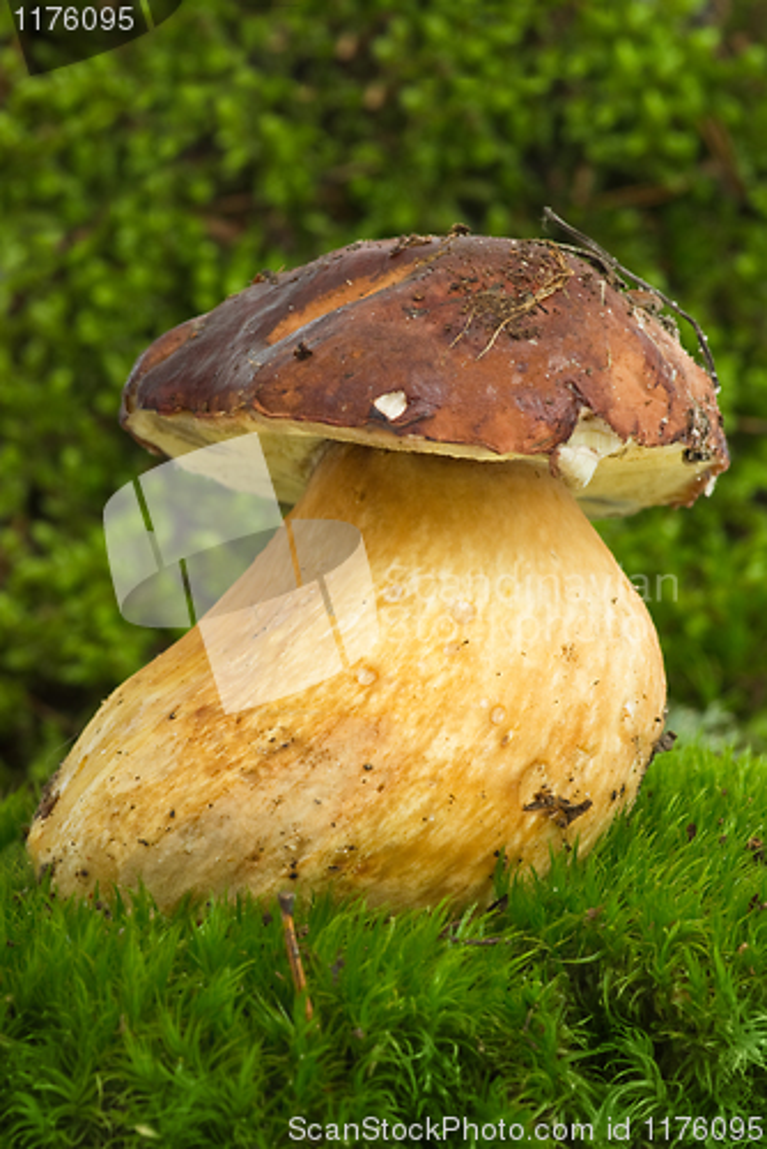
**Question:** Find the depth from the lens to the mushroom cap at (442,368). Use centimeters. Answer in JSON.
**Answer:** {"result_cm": 20.4}

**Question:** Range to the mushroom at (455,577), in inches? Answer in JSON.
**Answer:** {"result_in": 9.0}

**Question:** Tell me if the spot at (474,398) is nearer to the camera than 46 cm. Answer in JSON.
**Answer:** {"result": true}

